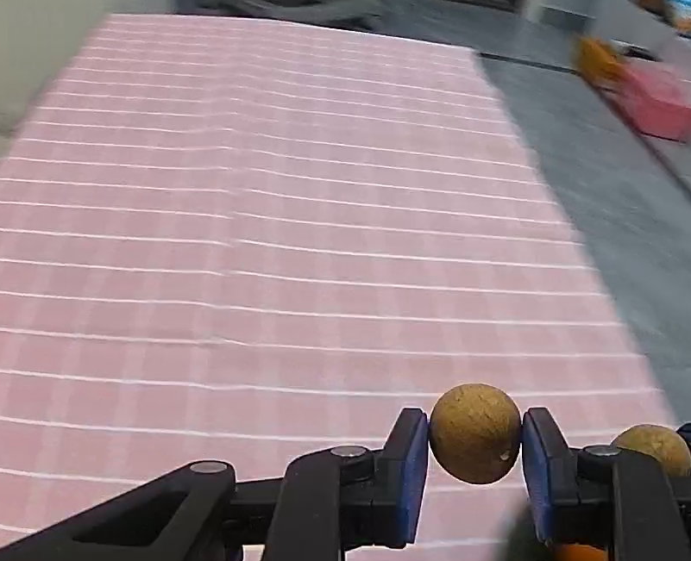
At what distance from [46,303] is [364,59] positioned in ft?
2.06

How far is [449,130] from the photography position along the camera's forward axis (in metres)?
0.77

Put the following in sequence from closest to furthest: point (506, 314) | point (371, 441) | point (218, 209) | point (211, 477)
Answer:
point (211, 477), point (371, 441), point (506, 314), point (218, 209)

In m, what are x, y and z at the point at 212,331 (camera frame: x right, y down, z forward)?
(-0.097, 0.036, 0.459)

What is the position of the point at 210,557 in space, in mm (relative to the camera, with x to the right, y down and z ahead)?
(-21, 39, 85)

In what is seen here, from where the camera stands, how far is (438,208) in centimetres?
62.6

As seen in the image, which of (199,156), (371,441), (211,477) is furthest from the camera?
(199,156)

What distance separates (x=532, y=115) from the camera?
75.40 inches

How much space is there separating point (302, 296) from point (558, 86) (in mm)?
2004

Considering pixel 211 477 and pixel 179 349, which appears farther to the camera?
pixel 179 349

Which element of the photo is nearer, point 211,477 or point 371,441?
point 211,477

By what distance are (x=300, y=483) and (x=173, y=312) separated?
0.39 metres

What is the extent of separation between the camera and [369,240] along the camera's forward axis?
568 mm

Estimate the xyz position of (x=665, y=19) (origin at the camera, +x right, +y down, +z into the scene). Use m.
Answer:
(1.224, -1.052, 2.173)

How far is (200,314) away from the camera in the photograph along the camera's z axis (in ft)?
1.54

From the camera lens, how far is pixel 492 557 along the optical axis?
1.128 ft

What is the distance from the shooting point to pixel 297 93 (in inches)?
31.12

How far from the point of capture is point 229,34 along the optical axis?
3.052 ft

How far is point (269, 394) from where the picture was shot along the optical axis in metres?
0.42

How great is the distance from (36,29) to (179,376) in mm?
747

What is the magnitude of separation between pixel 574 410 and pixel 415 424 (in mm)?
340

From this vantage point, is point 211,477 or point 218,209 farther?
point 218,209

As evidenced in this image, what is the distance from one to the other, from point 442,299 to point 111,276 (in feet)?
0.88
